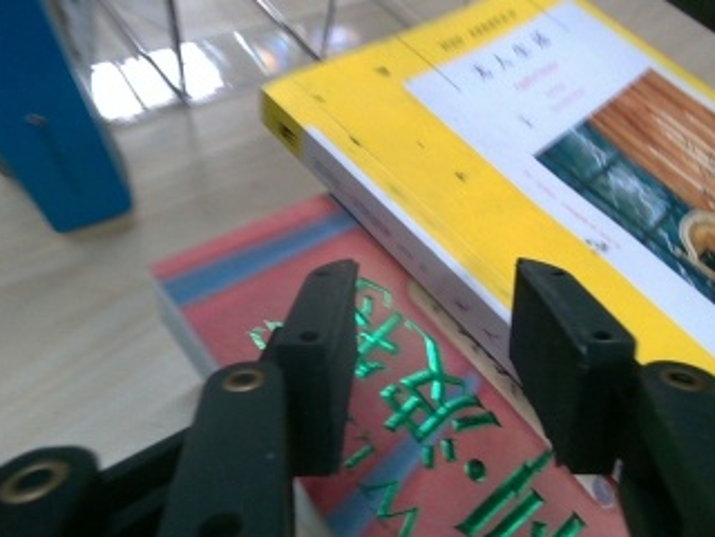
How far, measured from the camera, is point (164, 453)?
2.64 inches

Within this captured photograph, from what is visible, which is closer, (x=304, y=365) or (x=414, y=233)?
(x=304, y=365)

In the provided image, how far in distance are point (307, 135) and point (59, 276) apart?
10.8 centimetres

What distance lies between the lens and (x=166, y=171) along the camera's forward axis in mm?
215

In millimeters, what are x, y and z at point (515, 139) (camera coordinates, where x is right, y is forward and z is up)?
(52, 156, 42)

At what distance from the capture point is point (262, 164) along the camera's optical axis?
0.747 feet

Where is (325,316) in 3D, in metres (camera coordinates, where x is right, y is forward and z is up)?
(-0.005, 0.080, -0.008)

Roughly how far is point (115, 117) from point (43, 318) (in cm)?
10.1

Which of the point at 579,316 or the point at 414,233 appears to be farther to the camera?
the point at 414,233

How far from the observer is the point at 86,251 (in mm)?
188

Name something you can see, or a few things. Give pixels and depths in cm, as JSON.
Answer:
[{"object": "red book", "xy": [251, 269], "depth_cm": 13.1}]

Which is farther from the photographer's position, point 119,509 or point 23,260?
point 23,260

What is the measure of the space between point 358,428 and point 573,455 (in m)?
0.053

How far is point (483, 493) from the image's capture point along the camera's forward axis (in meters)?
0.109

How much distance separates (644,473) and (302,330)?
5.3 centimetres

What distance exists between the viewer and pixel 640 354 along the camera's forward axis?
0.119 m

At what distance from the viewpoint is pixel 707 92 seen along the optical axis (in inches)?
7.08

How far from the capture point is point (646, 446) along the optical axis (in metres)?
0.063
